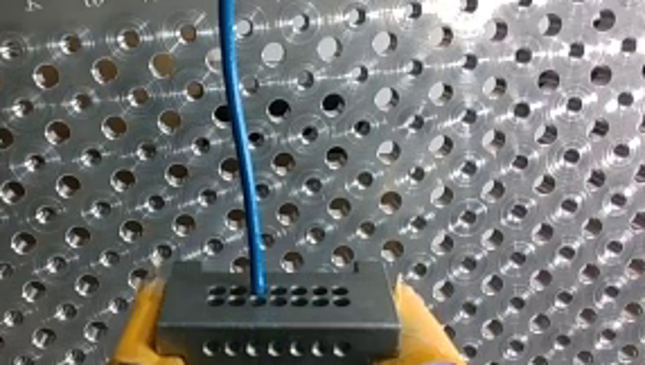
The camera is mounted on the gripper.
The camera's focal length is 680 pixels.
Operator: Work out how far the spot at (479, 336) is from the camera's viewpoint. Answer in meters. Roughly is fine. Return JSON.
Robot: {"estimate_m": 0.29}
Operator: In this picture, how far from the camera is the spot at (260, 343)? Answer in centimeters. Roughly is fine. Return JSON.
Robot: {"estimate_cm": 11}
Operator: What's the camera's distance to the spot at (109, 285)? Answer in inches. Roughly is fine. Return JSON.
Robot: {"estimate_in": 10}
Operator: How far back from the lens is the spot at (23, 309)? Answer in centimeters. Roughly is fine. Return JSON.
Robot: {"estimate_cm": 25}
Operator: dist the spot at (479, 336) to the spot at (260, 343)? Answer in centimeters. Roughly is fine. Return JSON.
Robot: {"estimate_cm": 20}
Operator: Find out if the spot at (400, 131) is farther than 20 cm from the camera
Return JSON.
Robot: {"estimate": true}
